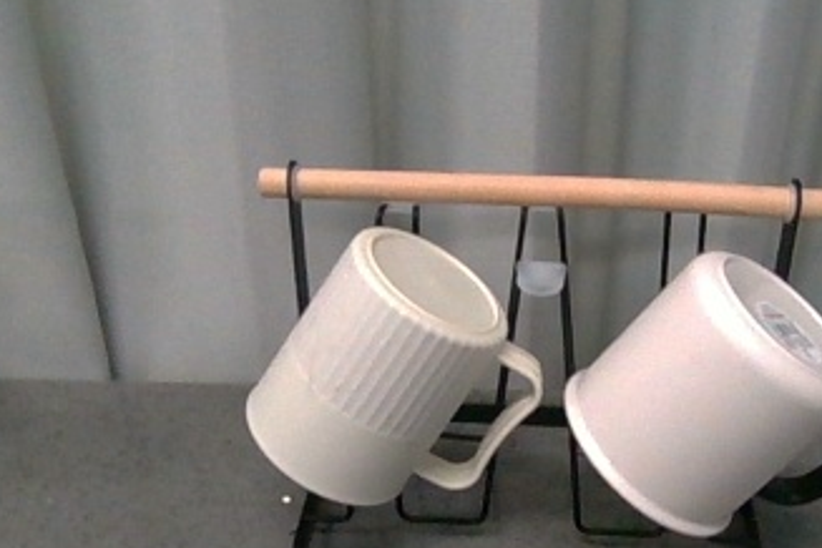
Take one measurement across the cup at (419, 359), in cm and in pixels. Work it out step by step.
Physical size ≈ 11.6 cm
Endpoints: (326, 496), (476, 276)
Apparent size = √((476 − 326)² + (496 − 276)²) = 266 px
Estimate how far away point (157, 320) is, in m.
0.614
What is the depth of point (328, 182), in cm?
44.5
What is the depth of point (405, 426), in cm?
41.6
